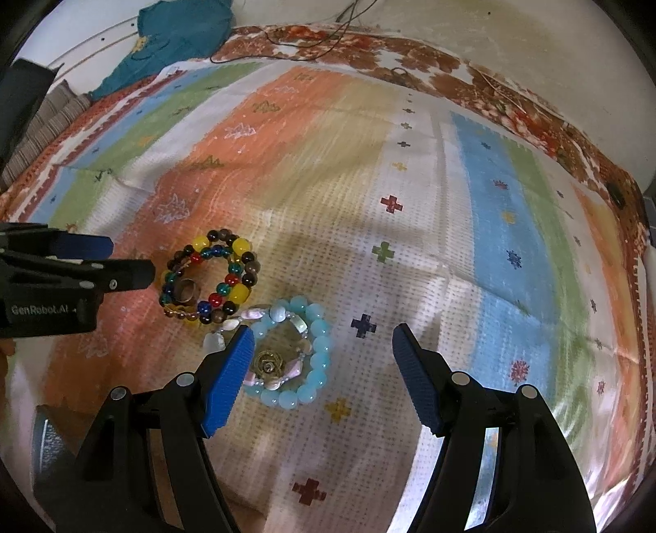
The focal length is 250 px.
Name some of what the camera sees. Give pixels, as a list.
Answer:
- bead bracelets (209,276)

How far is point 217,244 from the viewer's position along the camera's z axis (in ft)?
0.608

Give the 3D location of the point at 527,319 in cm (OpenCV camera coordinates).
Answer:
(17.8, 4.5, 16.9)

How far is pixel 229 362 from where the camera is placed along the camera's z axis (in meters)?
0.087

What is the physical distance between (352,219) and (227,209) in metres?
0.106

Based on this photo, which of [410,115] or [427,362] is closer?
[427,362]

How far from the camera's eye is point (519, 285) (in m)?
0.188

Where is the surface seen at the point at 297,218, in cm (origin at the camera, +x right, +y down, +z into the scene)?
(-2.4, -3.9, 19.5)

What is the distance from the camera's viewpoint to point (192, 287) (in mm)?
164

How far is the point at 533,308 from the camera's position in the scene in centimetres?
17.6

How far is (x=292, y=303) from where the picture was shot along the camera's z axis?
163mm

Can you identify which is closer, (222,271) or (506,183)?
(222,271)

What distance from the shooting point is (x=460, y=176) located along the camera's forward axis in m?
0.252

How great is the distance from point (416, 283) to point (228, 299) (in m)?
0.131

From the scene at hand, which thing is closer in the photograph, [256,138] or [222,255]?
[222,255]

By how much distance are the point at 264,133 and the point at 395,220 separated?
0.183 metres

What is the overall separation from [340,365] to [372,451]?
0.059 m

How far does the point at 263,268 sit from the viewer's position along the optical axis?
175 mm
